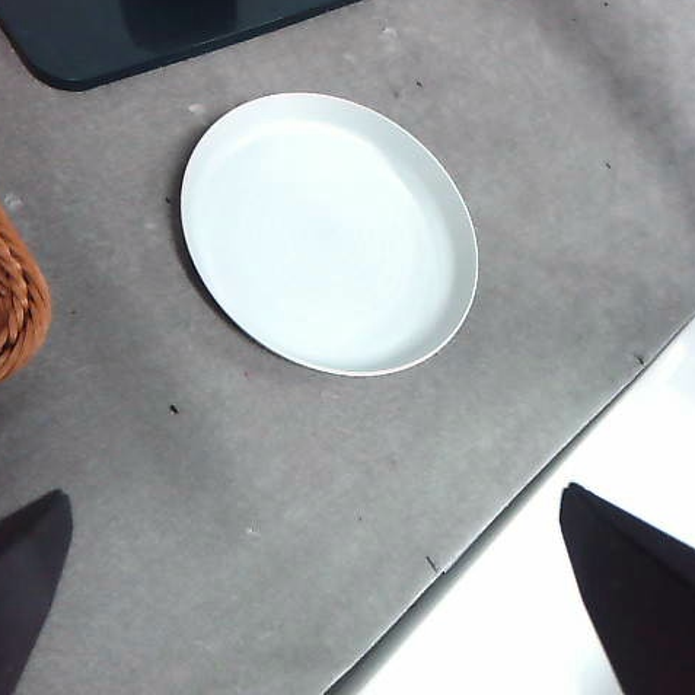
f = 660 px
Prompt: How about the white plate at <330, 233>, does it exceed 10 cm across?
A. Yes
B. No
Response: A. Yes

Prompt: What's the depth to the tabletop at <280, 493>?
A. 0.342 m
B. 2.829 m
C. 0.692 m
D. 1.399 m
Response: A. 0.342 m

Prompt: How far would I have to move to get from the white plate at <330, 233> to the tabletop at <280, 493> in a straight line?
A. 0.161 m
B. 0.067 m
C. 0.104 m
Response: A. 0.161 m

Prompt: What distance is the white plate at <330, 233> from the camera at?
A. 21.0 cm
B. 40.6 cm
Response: B. 40.6 cm

